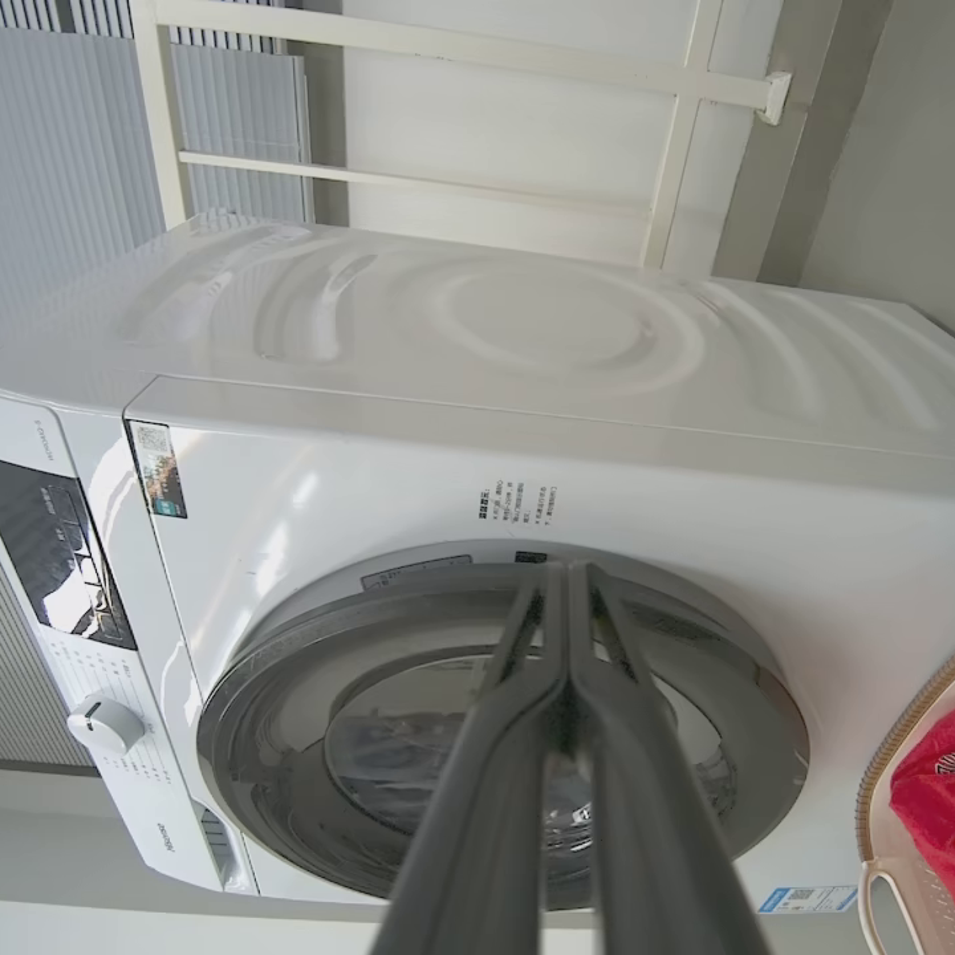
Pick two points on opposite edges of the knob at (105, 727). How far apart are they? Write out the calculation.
Physical size ≈ 5.3 cm
Edge pixels: (80, 702), (127, 749)
Size in the image = √((127 - 80)² + (749 - 702)²) = 66 px
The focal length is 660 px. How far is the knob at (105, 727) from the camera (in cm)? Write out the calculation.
Distance from the camera = focal length · physical size / size in the image = 660 · 5.3 / 66 = 53.0 cm
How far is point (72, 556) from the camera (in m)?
0.436
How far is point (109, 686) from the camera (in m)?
0.508
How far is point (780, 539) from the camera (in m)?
0.417
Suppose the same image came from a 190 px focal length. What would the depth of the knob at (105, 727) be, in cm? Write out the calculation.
Distance from the camera = focal length · physical size / size in the image = 190 · 5.3 / 66 = 15.3 cm
